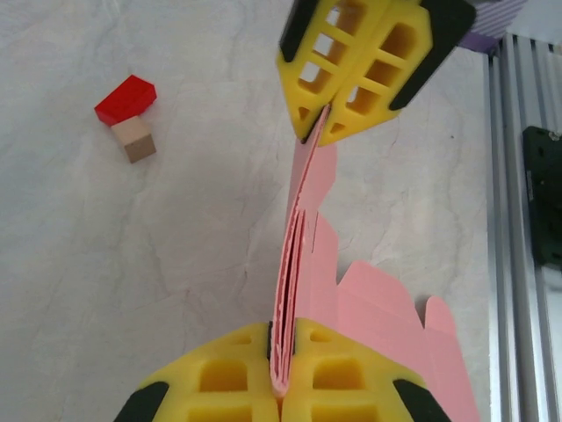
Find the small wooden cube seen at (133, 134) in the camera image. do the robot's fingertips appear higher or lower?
In the camera image, the robot's fingertips appear lower than the small wooden cube seen at (133, 134).
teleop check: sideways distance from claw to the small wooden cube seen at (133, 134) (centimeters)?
Around 14.3cm to the left.
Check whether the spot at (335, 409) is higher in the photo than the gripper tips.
No.
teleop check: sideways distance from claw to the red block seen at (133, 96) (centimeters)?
Around 15.6cm to the left.
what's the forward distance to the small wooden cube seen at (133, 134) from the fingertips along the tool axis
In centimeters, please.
Looks like 27.7cm.
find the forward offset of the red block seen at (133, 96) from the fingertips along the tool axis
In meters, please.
Around 0.327m to go.
